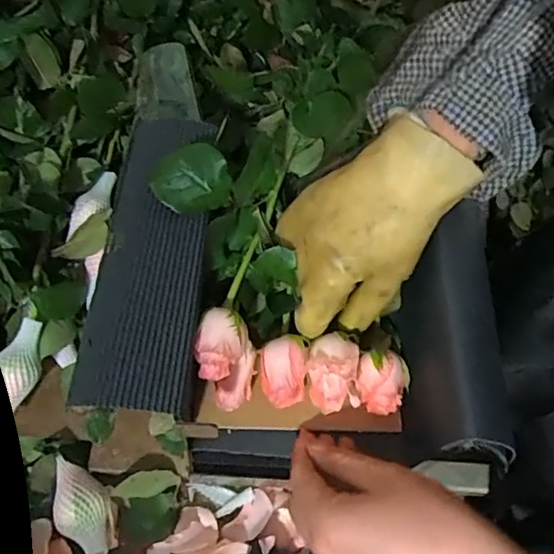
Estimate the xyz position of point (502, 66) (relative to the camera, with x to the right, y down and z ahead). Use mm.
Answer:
(128, -120, 307)

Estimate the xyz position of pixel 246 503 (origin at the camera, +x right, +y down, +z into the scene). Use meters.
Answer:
(-0.024, 0.178, 0.426)

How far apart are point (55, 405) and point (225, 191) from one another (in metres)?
0.24

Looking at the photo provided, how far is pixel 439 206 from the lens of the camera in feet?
1.07

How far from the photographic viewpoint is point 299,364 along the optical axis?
1.154 ft

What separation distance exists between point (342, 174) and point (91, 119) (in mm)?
257

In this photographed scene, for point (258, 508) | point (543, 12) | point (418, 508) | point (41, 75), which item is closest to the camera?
point (418, 508)

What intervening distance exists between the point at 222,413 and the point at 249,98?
293mm

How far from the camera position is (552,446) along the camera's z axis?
33.5 cm

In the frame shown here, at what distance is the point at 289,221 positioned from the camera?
0.37 meters

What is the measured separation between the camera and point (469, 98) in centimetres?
30.4

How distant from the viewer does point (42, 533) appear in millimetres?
408

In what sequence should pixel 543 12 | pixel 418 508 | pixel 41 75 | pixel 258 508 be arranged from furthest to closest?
pixel 41 75 > pixel 258 508 > pixel 543 12 > pixel 418 508

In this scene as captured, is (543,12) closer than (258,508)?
Yes

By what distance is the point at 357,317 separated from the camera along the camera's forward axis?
371 millimetres

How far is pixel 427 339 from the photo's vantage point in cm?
37.1

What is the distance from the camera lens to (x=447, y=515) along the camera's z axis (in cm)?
26.7

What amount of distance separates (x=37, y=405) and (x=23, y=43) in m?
0.34

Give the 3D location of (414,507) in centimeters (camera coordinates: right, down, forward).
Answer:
(7.0, 11.6, 27.3)

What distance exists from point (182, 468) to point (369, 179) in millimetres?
264

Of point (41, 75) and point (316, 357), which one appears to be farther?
point (41, 75)

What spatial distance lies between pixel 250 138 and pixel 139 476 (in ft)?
0.98

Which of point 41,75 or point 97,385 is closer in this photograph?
point 97,385
